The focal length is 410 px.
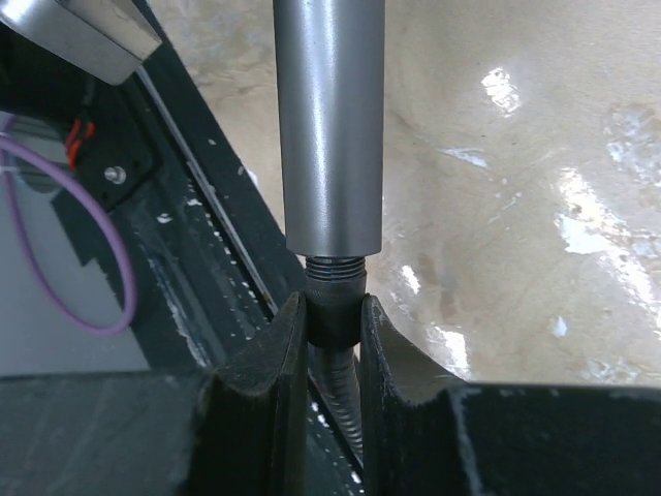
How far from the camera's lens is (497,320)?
0.719 feet

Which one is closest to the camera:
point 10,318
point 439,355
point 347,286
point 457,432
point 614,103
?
point 457,432

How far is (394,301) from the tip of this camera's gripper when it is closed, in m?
0.097

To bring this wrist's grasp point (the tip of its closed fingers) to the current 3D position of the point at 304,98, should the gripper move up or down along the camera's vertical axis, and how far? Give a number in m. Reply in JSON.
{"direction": "up", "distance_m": 0.061}

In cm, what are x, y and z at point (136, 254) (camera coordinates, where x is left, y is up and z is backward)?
(15.2, 0.0, -30.4)

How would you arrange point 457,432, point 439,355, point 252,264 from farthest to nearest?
point 252,264
point 439,355
point 457,432

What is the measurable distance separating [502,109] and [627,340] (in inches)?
5.19

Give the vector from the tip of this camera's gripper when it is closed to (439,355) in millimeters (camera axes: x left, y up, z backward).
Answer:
(-59, -40, -83)

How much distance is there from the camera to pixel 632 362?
0.196 m

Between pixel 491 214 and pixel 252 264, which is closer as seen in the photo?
pixel 491 214

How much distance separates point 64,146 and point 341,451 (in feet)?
1.039

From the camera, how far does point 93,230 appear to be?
12.58 inches

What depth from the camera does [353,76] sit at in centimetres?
11.0

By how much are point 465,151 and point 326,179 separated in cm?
13.2

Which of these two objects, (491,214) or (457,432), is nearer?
(457,432)

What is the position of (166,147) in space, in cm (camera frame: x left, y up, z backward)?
(12.5, 7.8, -29.3)

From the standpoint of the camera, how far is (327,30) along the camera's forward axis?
106mm

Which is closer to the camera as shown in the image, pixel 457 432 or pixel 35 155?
pixel 457 432

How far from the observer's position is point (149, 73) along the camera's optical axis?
11.91 inches

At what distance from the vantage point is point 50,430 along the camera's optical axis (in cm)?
3.1

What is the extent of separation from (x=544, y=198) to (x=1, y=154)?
42.7cm

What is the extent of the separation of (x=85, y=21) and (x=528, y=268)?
0.210 m

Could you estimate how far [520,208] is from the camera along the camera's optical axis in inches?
8.33

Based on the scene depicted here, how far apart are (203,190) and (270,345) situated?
0.223 m

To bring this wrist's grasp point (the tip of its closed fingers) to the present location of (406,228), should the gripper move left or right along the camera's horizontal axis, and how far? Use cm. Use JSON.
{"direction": "right", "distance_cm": 4.0}

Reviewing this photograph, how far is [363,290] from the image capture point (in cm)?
12.9

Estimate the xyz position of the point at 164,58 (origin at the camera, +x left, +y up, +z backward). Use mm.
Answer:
(128, 144, -295)
